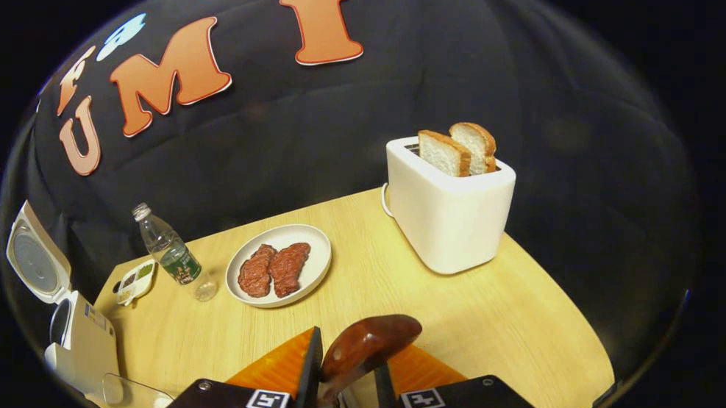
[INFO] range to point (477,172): 285 millimeters
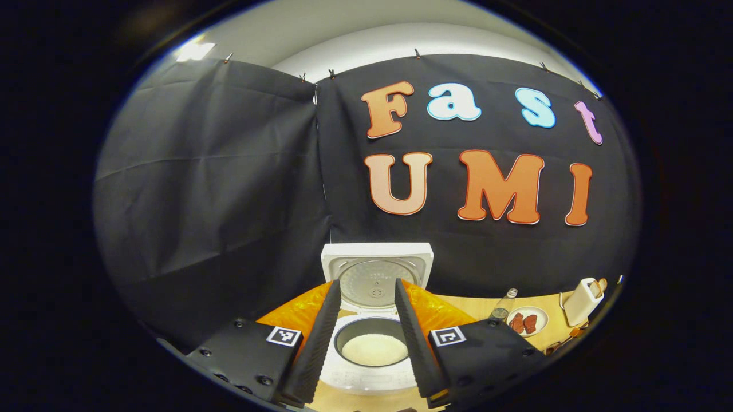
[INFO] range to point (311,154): 971 millimeters
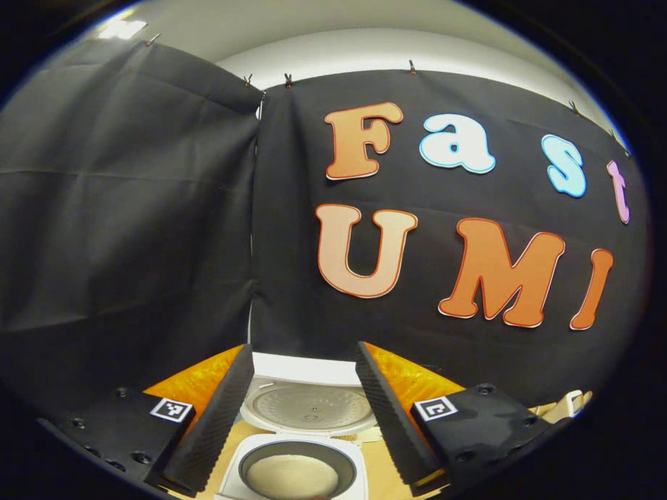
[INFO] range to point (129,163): 396 millimeters
